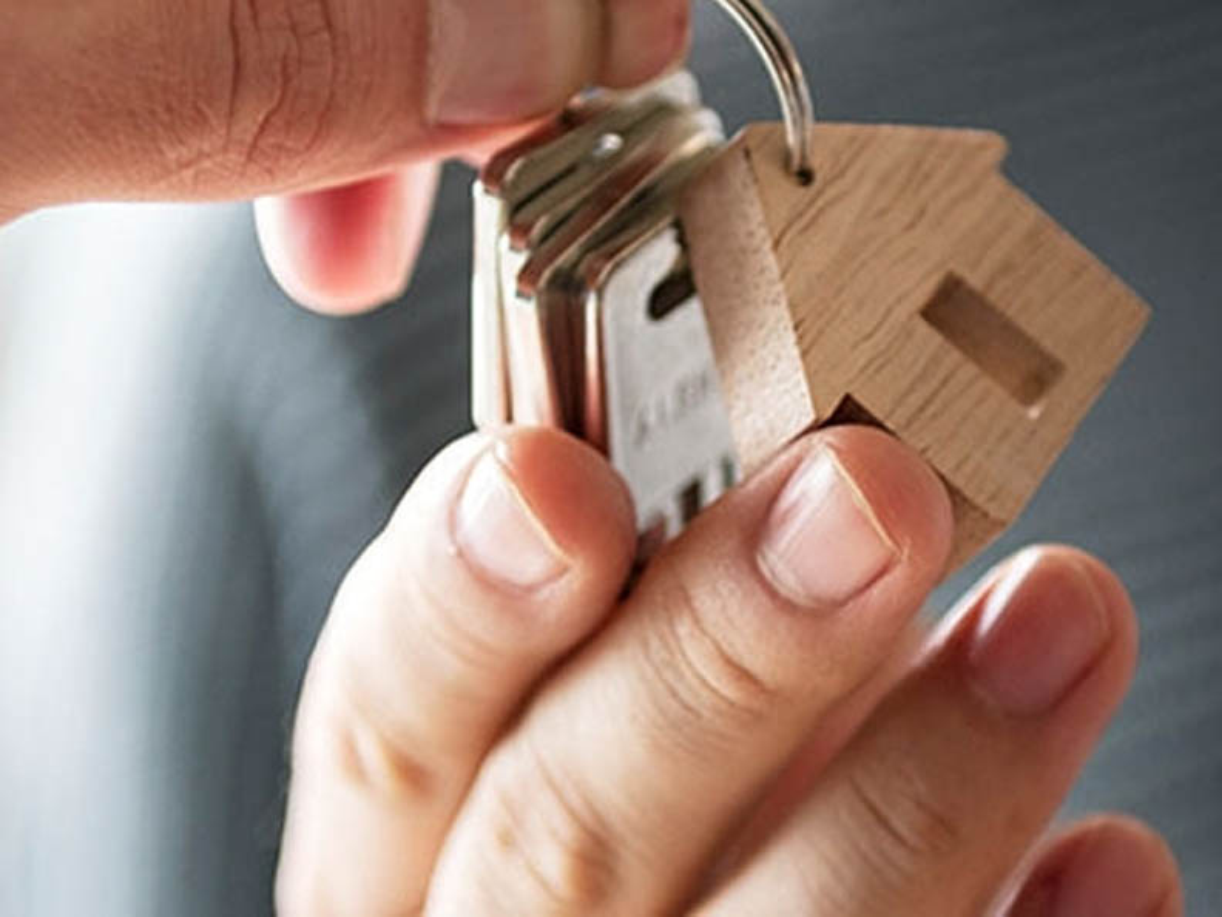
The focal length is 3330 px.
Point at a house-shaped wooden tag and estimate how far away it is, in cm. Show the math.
Pixel: (904, 304)
Endpoints: (687, 193), (1090, 402)
Span in pixels = sqrt((1090 - 687)^2 + (402 - 193)^2) = 454 px
True span ≈ 3.3 cm
Depth = focal length * true span / span in pixels = 3330 * 3.3 / 454 = 24.2 cm
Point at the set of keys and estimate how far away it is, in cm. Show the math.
Pixel: (607, 295)
Endpoints: (579, 101), (644, 550)
Span in pixels = sqrt((644 - 579)^2 + (550 - 101)^2) = 454 px
True span ≈ 3.4 cm
Depth = focal length * true span / span in pixels = 3330 * 3.4 / 454 = 24.9 cm
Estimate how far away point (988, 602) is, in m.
0.264
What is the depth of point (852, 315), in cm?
23.9
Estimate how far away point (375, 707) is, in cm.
27.4
